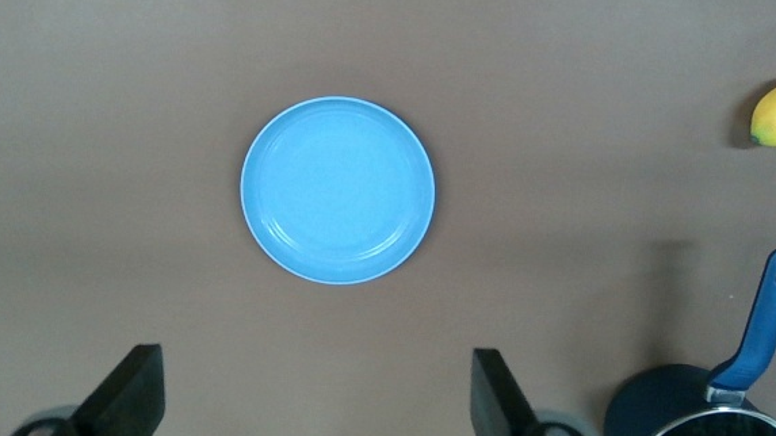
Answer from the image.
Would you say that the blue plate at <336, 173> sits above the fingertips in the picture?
yes

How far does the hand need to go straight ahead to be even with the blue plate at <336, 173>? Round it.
0.39 m

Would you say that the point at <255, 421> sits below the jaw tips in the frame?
yes

